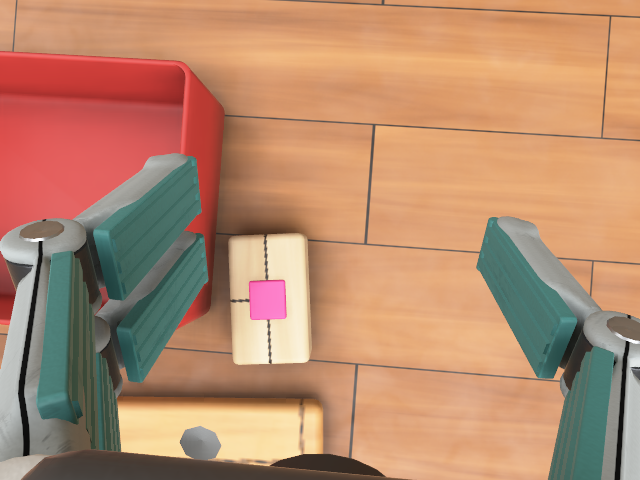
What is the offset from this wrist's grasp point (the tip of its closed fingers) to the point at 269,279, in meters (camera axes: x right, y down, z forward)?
(-0.044, 0.028, 0.208)

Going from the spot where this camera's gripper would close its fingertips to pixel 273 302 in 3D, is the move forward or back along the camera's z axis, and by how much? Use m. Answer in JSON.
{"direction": "forward", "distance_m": 0.206}

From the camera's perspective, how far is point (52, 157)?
1.250ft

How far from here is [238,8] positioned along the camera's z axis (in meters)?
0.378

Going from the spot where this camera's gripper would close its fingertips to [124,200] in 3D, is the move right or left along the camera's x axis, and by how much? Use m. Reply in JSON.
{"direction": "left", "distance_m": 0.051}

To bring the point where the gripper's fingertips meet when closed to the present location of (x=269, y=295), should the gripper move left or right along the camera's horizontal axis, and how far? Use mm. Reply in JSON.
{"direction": "left", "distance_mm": 44}

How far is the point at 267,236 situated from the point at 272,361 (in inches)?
3.76

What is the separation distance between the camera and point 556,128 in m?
0.366

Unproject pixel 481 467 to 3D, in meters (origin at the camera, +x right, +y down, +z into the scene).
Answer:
(0.133, 0.187, 0.367)

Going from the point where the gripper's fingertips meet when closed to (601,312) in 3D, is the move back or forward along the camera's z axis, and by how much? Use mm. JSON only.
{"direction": "back", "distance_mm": 38}

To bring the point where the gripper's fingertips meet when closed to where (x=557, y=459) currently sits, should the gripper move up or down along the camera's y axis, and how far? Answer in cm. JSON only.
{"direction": "down", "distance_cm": 3.5}

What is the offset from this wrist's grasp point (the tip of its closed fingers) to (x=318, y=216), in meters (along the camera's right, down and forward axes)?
(-0.007, -0.022, 0.242)

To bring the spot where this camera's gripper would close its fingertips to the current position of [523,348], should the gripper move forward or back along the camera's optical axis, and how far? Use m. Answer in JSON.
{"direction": "back", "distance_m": 0.024}

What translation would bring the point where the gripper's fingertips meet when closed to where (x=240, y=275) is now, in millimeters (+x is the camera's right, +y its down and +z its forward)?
(-67, 25, 209)

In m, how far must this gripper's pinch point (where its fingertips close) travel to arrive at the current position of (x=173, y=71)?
0.228

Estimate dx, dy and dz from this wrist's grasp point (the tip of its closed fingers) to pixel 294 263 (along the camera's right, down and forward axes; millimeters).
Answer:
(-25, 15, 207)

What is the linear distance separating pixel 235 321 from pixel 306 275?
0.212ft

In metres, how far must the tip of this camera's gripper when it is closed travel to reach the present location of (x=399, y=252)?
0.246

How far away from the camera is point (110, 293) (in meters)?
0.099

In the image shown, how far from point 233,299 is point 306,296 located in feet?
0.183
